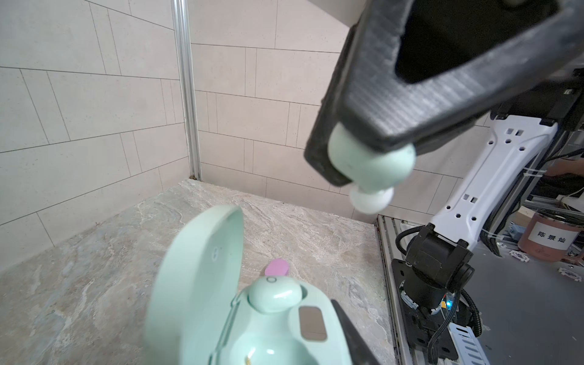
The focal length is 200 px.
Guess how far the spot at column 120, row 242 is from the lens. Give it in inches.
~19.1 inches
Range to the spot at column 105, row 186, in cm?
~55.6 centimeters
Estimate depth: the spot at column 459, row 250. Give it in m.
~0.326 meters
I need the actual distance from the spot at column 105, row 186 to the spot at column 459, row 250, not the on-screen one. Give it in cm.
~80.6 centimeters
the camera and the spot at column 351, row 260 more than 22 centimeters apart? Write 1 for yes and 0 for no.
1
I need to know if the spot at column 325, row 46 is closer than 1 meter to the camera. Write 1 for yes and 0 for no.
1
